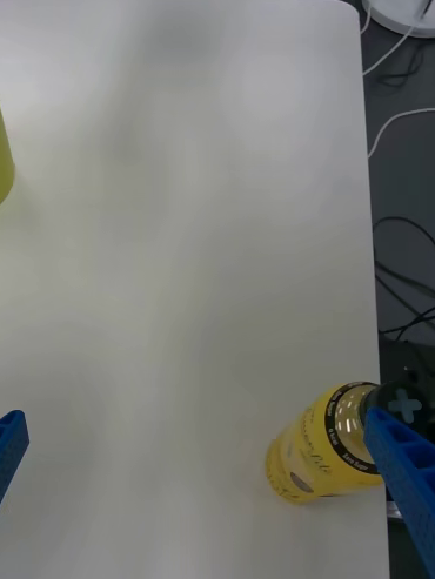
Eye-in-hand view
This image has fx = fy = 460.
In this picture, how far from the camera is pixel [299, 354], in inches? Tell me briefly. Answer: In this image, the depth of pixel [299, 354] is roughly 18.7 in.
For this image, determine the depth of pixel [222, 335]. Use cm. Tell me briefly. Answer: The range from the camera to pixel [222, 335] is 47.7 cm.
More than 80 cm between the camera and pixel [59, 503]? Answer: no
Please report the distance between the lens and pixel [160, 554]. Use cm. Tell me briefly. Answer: Along the camera's viewing axis, pixel [160, 554] is 37.3 cm out.
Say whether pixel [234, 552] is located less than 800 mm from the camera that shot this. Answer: yes
